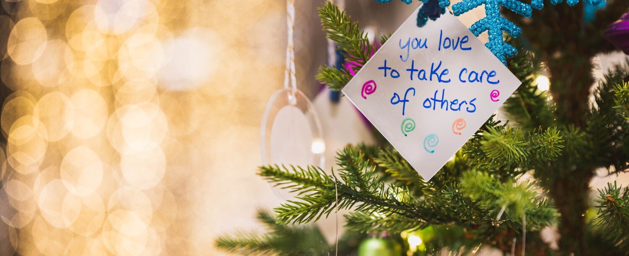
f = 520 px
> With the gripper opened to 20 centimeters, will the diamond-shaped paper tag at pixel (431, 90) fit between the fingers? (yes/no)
yes
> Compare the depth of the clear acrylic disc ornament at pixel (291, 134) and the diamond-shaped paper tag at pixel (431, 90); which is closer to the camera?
Pretty sure it's the diamond-shaped paper tag.
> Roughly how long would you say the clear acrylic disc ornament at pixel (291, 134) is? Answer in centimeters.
Roughly 8 centimeters at its longest.
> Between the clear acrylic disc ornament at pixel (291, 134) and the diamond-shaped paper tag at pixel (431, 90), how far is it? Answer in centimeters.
About 15 centimeters.
